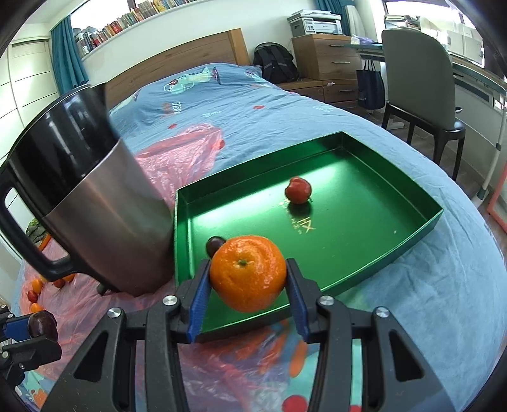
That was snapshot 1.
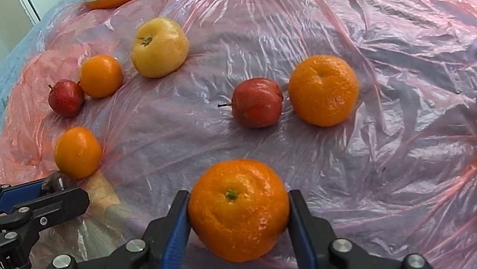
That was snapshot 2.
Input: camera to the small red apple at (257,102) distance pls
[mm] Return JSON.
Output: {"result_mm": 150}
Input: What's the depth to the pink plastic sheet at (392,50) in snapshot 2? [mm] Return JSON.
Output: {"result_mm": 170}
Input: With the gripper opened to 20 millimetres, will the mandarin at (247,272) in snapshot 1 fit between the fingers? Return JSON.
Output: {"result": false}
